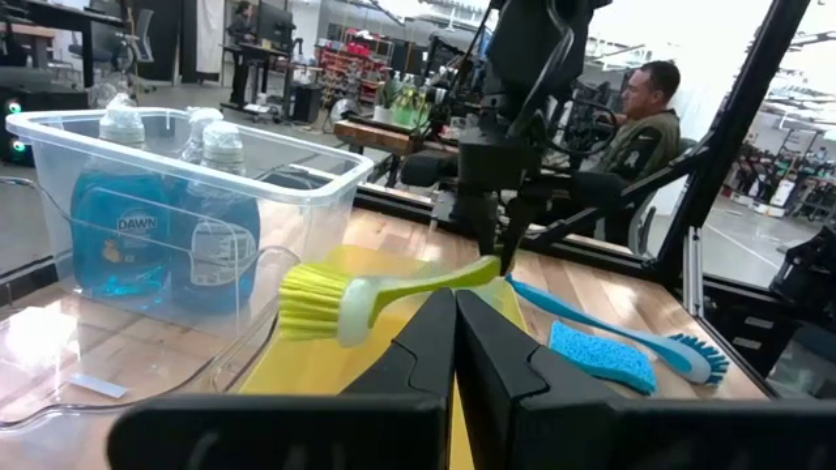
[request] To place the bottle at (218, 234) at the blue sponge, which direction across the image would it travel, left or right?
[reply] right
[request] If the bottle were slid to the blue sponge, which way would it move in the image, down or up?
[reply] down
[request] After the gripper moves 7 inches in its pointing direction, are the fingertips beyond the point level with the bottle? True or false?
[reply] false
